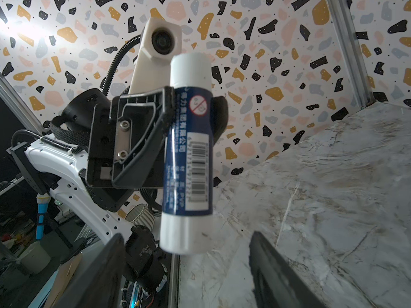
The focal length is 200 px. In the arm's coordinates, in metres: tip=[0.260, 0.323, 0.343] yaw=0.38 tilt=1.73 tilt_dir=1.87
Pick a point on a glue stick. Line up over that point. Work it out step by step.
Glue stick: pixel (189, 153)
Where the gripper would land: (185, 242)
Gap right in the image ≈ 0.020 m
Gap up in the image ≈ 0.007 m
Image right, in the arm's axes = (cos(yaw), sin(yaw)) = (cos(0.38), sin(0.38)) = (0.929, 0.371)
Image up, in the arm's axes = (-sin(yaw), cos(yaw)) = (-0.371, 0.929)
Move = gap right · image right + gap up · image up = 0.020 · (0.929, 0.371) + 0.007 · (-0.371, 0.929) = (0.016, 0.014) m
Target = tip + move = (0.260, 0.323) + (0.016, 0.014) = (0.276, 0.337) m
Length of the move = √(0.016² + 0.014²) = 0.021 m
Already lined up (within 0.02 m)? 0.021 ≥ 0.02, so no
